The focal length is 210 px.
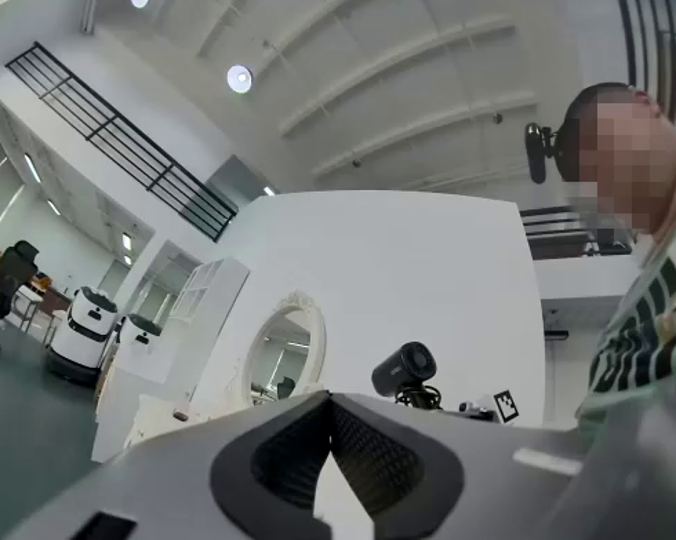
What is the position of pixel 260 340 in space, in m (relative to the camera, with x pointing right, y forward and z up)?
(-0.455, 1.120, -0.413)

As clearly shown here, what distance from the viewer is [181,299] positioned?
1.838m

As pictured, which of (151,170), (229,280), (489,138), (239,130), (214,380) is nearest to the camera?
(214,380)

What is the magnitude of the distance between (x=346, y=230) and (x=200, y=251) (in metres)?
3.164

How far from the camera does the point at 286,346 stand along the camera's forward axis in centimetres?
103.3

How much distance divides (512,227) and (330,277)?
0.884 meters

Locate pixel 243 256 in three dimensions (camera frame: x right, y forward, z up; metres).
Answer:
(-1.032, 2.156, 0.156)

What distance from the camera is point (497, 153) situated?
11.516 feet

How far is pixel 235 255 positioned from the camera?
2363 millimetres

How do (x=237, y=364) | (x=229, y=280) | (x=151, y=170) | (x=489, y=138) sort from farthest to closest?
(x=489, y=138) > (x=151, y=170) > (x=229, y=280) > (x=237, y=364)

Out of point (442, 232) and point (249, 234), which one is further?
point (249, 234)

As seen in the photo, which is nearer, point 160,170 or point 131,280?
point 131,280

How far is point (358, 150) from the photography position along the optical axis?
14.818ft

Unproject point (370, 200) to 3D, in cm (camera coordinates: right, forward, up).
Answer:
(22.0, 138.5, 47.3)

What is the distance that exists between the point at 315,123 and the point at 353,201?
13.537ft

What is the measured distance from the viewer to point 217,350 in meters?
1.363

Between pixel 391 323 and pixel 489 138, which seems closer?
pixel 391 323

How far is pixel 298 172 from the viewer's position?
528.2 centimetres

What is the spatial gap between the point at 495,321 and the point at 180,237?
4071 mm

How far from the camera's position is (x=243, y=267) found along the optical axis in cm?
175.1

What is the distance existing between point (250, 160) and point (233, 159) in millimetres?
503

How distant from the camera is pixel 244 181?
4.934 metres

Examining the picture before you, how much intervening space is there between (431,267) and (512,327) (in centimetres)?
38.1
